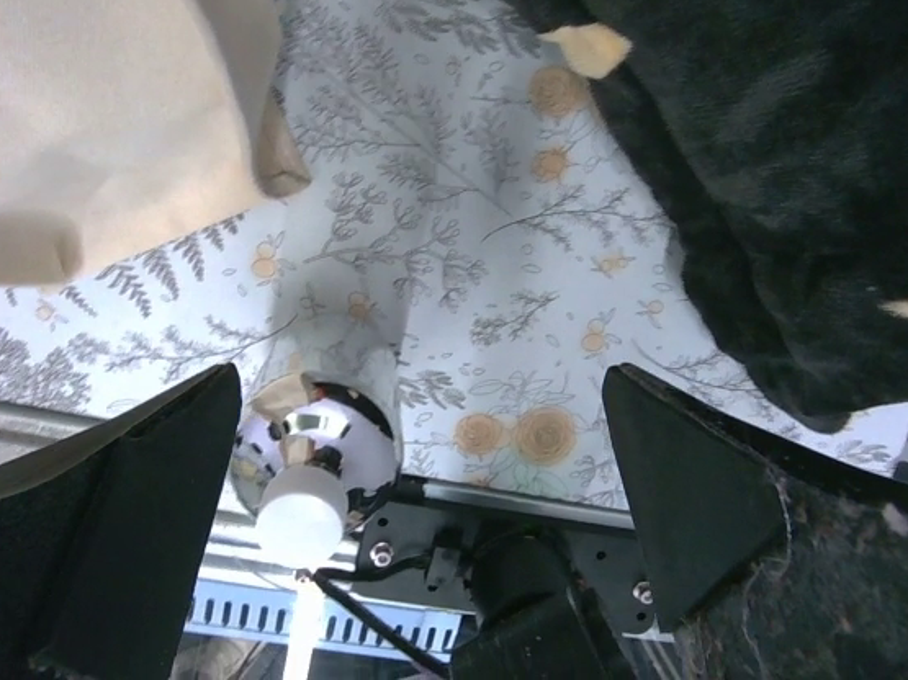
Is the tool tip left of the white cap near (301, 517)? No.
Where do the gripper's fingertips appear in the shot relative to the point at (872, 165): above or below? Below.
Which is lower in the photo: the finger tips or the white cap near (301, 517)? The white cap near (301, 517).
